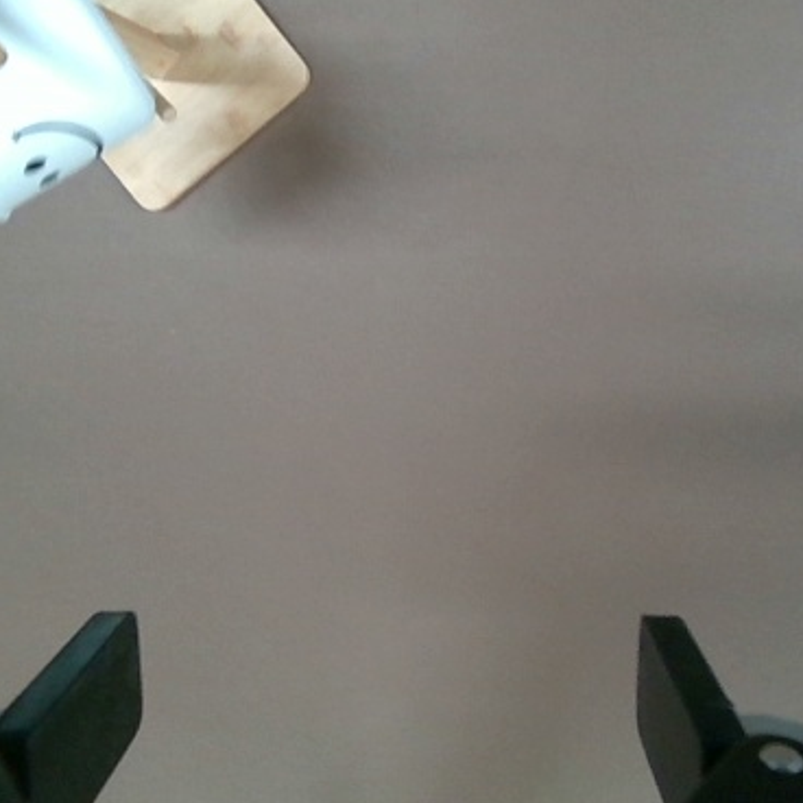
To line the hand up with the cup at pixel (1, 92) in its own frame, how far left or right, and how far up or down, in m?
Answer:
0.165 metres to the left, 0.145 metres up
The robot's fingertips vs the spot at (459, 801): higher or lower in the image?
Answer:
higher
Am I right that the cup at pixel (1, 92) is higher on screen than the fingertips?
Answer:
yes
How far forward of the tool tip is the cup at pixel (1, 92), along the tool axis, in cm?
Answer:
18.0 centimetres
